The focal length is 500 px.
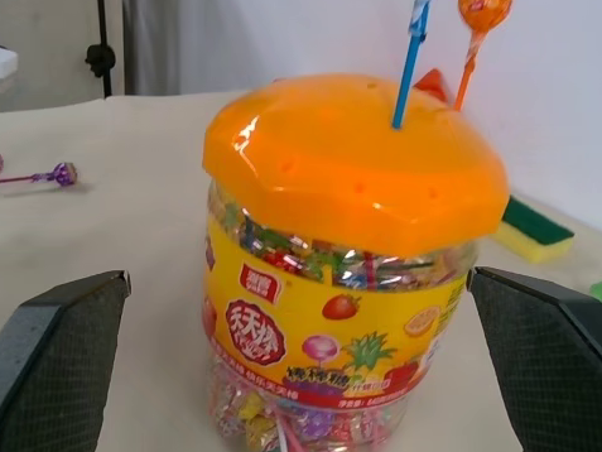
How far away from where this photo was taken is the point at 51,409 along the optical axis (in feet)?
0.21

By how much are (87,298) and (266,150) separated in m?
0.13

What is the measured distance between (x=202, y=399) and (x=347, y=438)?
10.7 cm

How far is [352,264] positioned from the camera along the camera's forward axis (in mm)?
202

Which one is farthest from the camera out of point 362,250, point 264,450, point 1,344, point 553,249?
point 553,249

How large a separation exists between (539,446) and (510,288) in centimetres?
2.6

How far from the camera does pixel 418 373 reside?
10.37 inches

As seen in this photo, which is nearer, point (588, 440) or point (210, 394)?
point (588, 440)

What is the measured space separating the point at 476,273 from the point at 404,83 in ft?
0.37

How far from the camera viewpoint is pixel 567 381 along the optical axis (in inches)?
2.81

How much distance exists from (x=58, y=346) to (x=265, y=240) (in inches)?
5.68

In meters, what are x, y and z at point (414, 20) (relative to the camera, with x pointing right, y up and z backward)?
(0.042, 0.076, -0.189)

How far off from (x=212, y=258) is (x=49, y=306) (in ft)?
0.58

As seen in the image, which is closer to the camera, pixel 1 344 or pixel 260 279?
pixel 1 344

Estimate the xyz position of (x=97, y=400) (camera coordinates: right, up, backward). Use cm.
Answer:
(-3.4, -2.9, -8.0)

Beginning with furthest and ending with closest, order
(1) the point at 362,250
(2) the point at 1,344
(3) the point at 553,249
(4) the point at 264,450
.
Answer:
1. (3) the point at 553,249
2. (4) the point at 264,450
3. (1) the point at 362,250
4. (2) the point at 1,344

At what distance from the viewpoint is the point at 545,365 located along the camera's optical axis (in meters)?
0.08

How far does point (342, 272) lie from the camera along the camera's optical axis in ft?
0.67

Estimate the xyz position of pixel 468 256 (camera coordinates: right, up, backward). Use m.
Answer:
(0.075, -0.014, -0.226)

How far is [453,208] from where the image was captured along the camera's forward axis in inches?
7.72

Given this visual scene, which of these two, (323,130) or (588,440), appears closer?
(588,440)

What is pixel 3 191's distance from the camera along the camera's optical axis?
1.650ft

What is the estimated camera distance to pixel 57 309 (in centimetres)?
7.1
